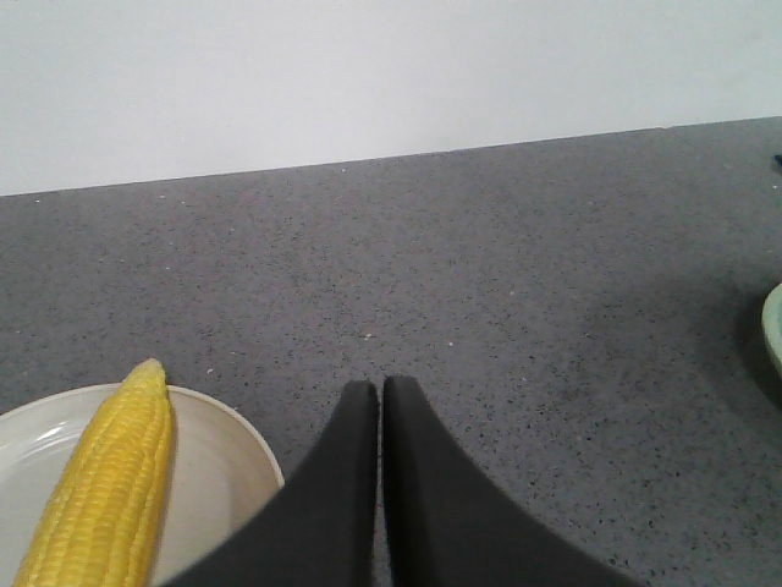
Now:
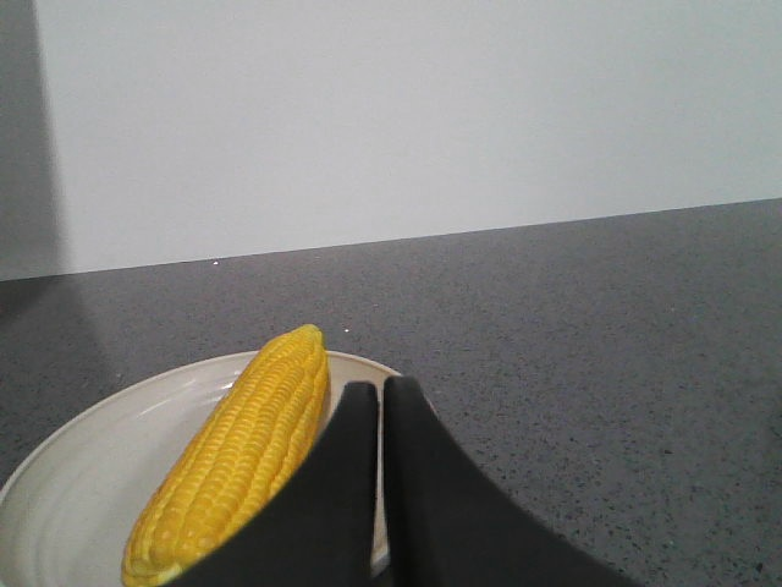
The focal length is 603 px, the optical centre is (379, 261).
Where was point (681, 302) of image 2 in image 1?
[520, 283]
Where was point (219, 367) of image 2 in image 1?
[50, 401]
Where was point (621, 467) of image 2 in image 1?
hidden
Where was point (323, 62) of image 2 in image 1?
out of view
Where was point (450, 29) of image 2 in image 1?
out of view
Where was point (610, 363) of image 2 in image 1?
[451, 370]
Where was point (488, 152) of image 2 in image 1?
[351, 72]
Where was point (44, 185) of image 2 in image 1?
out of view
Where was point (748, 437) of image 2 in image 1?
[557, 465]
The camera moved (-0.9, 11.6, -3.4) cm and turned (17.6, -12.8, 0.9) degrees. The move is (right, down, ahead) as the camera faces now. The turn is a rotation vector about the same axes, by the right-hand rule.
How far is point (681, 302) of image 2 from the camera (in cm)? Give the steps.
Match in image 1: (520, 283)
Lens distortion: small
With the camera's turn undone = (520, 283) rotated by (-17.6, 12.8, -0.9) degrees = (690, 484)
Disparity in y = 484 - 302 = 182 px
Pixels from centre = 484 - 261 = 223 px
Depth = (focal length × move down - pixels from centre × move ahead) / disparity = (603 × 11.6 - 223 × (-3.4)) / 182 = (6994.8 - (-758.2)) / 182 = 7753 / 182 = 42.6 cm
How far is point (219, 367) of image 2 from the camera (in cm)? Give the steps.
Match in image 1: (50, 401)
Lens distortion: small
With the camera's turn undone = (50, 401) rotated by (-17.6, 12.8, -0.9) degrees = (184, 598)
Disparity in y = 598 - 367 = 231 px
Pixels from centre = 598 - 261 = 337 px
Depth = (focal length × move down - pixels from centre × move ahead) / disparity = (603 × 11.6 - 337 × (-3.4)) / 231 = (6994.8 - (-1145.8)) / 231 = 8140.6 / 231 = 35.2 cm
